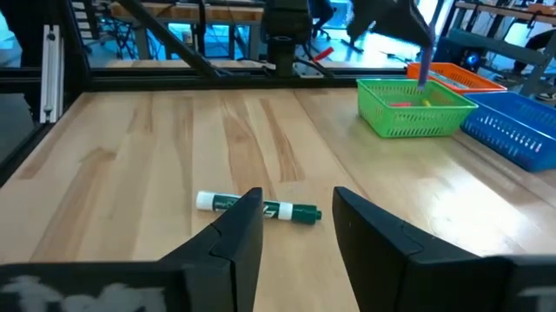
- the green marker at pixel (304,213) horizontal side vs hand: Right.
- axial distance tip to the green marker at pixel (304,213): 5.3 in.
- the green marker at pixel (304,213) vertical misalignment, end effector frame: 3.6 in down.
